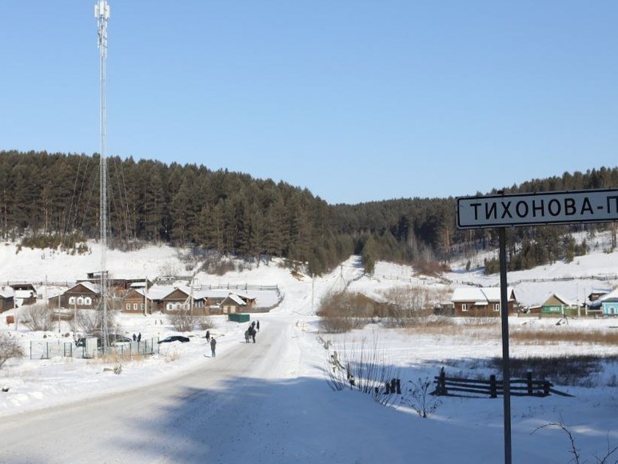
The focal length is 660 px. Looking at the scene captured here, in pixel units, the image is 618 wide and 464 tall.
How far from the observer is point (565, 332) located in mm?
58517

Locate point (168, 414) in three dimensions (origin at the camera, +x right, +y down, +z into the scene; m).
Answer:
(-3.23, 4.20, 15.15)

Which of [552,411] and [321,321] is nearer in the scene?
[552,411]

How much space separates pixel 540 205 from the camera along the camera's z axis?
6.95m

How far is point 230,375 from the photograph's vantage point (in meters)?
27.3

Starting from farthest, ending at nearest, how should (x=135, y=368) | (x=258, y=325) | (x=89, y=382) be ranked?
(x=258, y=325) → (x=135, y=368) → (x=89, y=382)

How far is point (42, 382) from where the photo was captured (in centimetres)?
2559

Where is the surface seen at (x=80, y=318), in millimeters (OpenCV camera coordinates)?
(-20796, 7902, 60131)

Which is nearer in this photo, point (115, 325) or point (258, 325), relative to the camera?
point (115, 325)

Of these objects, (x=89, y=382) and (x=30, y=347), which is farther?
(x=30, y=347)

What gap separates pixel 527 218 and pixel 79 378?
2418 cm

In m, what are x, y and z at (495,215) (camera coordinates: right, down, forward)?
(2.03, -0.18, 7.12)

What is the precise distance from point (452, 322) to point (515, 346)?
2875cm

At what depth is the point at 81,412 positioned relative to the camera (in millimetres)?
15830

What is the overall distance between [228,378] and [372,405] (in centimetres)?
1202

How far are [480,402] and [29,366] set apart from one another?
26.1m

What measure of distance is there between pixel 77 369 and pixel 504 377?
98.1 feet

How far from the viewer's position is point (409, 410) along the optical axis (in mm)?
17780

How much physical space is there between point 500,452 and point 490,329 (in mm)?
60852

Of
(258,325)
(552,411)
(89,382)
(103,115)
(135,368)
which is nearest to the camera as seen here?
(552,411)

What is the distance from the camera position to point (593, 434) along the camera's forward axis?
14.3m

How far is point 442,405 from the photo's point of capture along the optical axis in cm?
2256

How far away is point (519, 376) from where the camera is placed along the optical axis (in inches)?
1150
